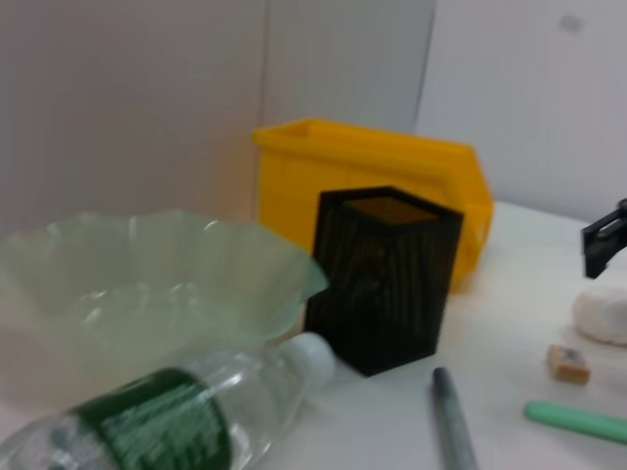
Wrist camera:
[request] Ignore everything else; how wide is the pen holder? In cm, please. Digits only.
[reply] 8.6
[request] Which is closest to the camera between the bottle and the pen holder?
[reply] bottle
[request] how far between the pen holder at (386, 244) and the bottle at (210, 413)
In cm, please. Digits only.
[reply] 15.7
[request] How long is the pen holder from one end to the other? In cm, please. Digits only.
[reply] 13.7
